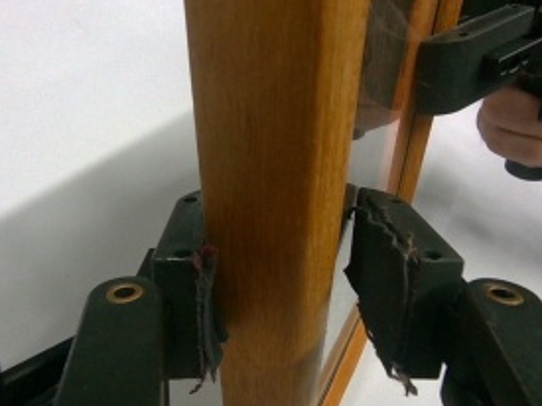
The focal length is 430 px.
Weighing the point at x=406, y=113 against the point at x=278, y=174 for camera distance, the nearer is the point at x=278, y=174.
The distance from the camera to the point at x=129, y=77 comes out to 26 centimetres.
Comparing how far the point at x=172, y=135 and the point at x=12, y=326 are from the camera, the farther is the point at x=172, y=135.
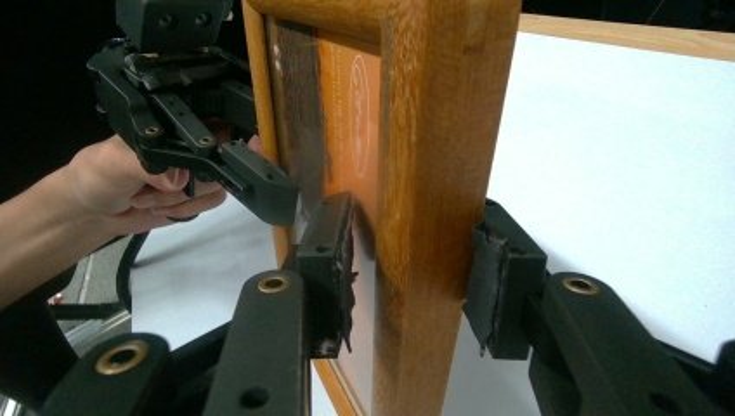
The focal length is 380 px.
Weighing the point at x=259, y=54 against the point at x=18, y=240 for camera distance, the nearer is the point at x=259, y=54.
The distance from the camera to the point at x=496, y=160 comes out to 30 centimetres.
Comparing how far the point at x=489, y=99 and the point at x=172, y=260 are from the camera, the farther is the point at x=172, y=260.
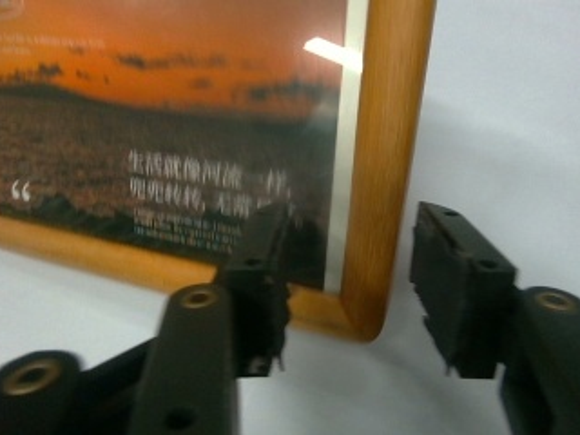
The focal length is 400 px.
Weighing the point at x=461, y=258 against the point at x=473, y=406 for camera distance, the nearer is the point at x=461, y=258.
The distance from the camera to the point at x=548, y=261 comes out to 15 centimetres.
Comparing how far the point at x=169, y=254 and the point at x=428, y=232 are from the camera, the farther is the point at x=169, y=254.
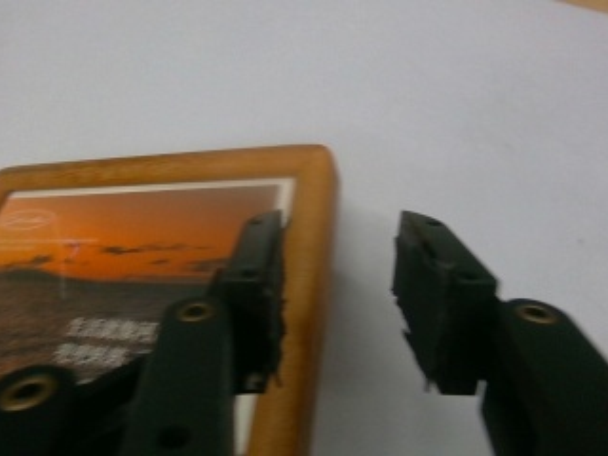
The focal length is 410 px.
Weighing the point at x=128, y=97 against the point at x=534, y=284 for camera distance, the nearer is the point at x=534, y=284.
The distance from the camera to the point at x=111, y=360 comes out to 12 centimetres.
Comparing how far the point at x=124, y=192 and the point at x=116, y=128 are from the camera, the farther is the point at x=116, y=128.
